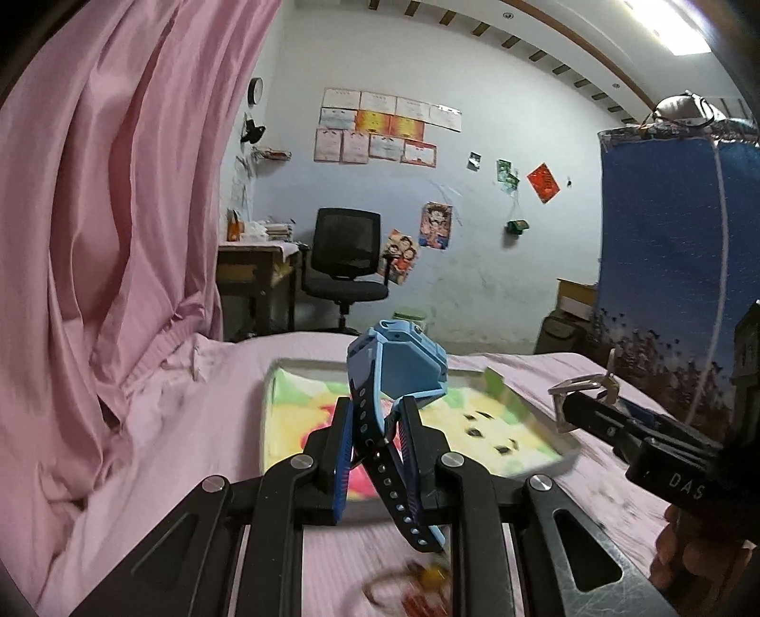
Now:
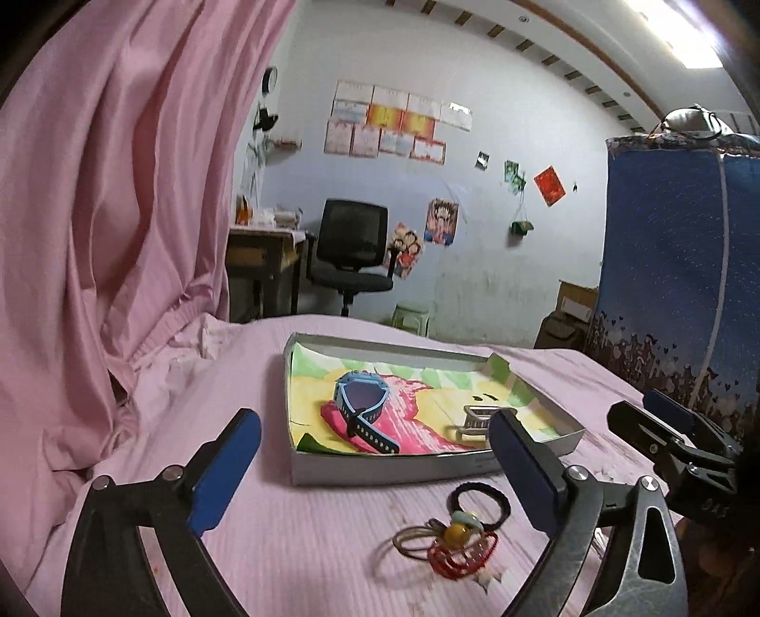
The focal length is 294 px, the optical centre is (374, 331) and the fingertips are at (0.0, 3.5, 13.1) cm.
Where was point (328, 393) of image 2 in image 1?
[312, 420]
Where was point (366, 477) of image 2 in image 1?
[341, 515]
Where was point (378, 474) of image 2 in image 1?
[353, 511]
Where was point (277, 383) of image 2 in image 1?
[256, 414]
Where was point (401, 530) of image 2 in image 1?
[376, 573]
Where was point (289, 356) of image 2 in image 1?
[271, 383]
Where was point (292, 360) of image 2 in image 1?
[274, 387]
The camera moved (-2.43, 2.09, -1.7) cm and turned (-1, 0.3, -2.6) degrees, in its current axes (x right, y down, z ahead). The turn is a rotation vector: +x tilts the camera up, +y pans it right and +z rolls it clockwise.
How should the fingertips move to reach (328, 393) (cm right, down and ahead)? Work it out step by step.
Same point in image 1: (312, 420)
Lens distortion: too large to triangulate
Depth by eye ≈ 32.7 cm
Right of the camera ≈ -5.2 cm
Down from the camera ≈ 7.1 cm
Offset = (right, down, depth) − fingertips = (-5.2, 7.1, 32.7) − (0.0, 3.5, 13.1) = (-5.2, 3.6, 19.6) cm
Between the fingers? no
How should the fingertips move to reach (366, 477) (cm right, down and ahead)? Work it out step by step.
Same point in image 1: (341, 515)
Lens distortion: too large to triangulate
Depth by eye ≈ 19.6 cm
Right of the camera ≈ -0.6 cm
Down from the camera ≈ 10.7 cm
Offset = (right, down, depth) − fingertips = (-0.6, 10.7, 19.6) − (0.0, 3.5, 13.1) = (-0.6, 7.2, 6.5) cm
Between the fingers? no
